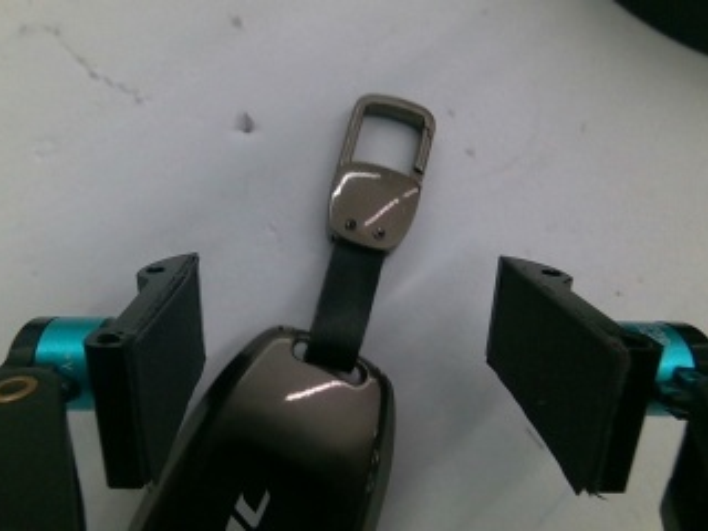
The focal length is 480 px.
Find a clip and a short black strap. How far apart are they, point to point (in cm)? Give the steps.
Clip: pixel (397, 133), depth ≈ 12.6 cm
Short black strap: pixel (352, 299), depth ≈ 10.8 cm
Offset in the image plane ≈ 4.4 cm
Depth offset = 12.6 − 10.8 = 1.8 cm
Total distance = √(offset in the image plane² + depth offset²) = √(4.4² + 1.8²) = 4.8 cm
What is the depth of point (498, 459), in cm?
10.4
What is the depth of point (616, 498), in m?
0.102
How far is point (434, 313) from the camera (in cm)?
11.2
